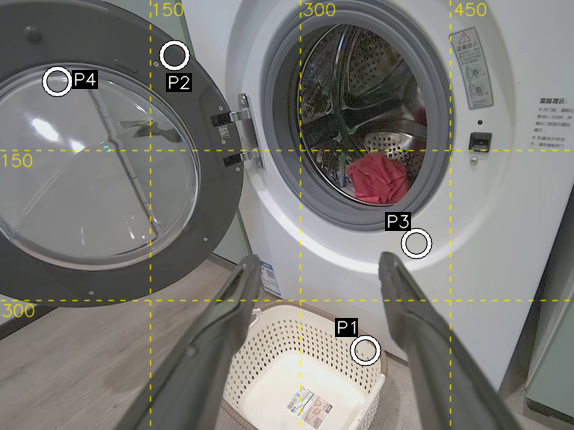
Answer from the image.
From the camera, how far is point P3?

About 17.3 inches.

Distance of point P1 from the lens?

About 20.0 inches.

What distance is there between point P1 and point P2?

About 22.6 inches.

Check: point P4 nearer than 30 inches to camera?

Yep.

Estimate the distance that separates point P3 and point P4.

About 21.0 inches.

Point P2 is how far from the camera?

About 17.5 inches.

